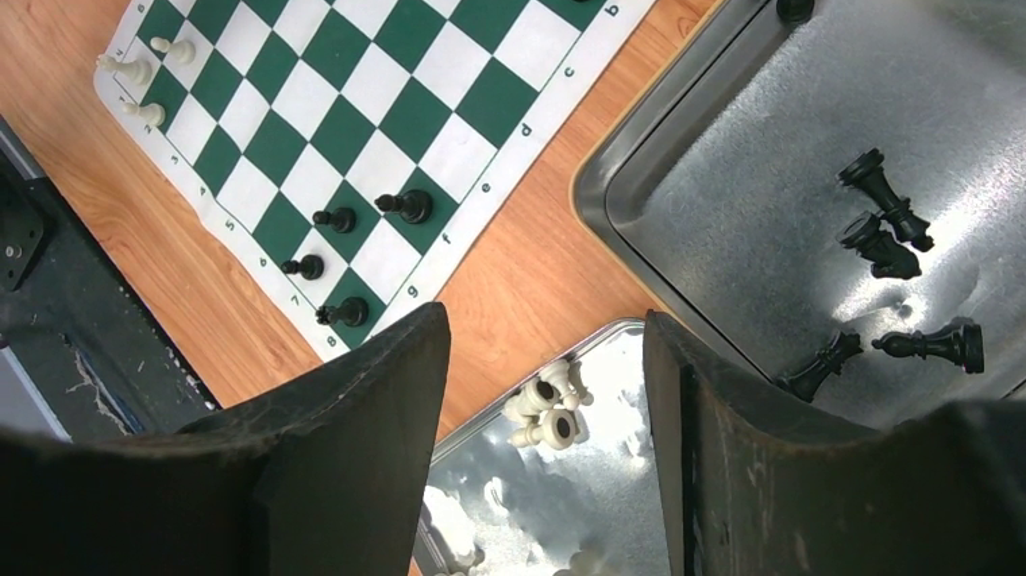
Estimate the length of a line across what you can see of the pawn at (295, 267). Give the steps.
Physical size ≈ 2.4 cm
Endpoints: (280, 267), (323, 267)
Size in the image = 323 − 280 = 43 px
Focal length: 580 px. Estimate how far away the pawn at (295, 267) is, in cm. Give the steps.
Depth = focal length × physical size / size in the image = 580 × 2.4 / 43 = 32.4 cm
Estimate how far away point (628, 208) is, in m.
0.28
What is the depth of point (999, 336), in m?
0.23
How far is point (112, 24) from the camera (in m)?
0.43
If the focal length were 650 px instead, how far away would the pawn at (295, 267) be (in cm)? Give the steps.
Depth = focal length × physical size / size in the image = 650 × 2.4 / 43 = 36.3 cm
